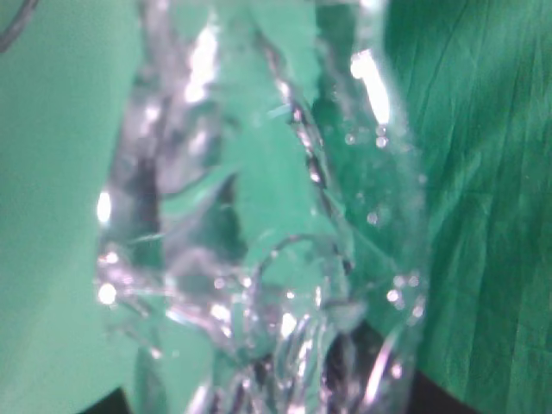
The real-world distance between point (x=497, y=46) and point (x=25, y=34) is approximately 366 mm.
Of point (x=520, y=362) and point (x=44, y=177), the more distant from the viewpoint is point (x=520, y=362).
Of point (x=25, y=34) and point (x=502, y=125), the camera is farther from point (x=502, y=125).
